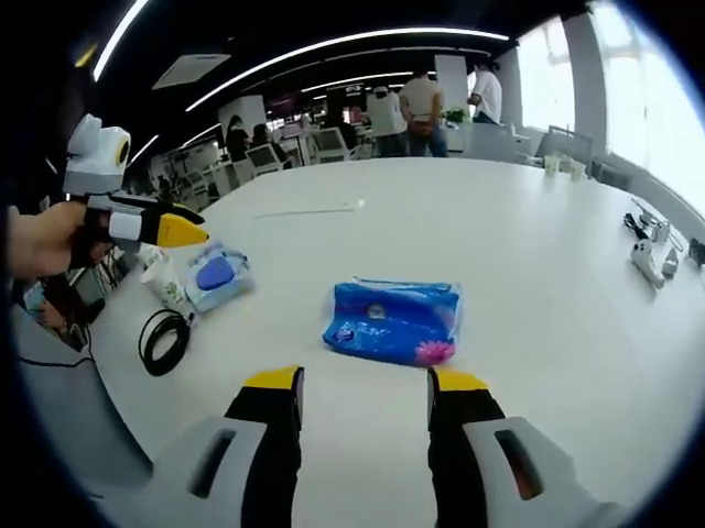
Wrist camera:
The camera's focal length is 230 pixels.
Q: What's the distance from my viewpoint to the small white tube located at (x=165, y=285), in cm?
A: I'd say 27.1 centimeters.
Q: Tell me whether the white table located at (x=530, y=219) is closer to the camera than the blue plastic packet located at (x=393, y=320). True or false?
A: false
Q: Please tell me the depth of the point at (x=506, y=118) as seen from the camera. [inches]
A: The point at (x=506, y=118) sits about 122.8 inches away.
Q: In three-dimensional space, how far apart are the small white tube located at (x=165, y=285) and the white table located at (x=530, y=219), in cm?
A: Just about 69.1 centimeters.
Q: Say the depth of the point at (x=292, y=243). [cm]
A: Maybe 42.0 centimeters.
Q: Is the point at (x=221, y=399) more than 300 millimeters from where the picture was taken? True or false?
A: false
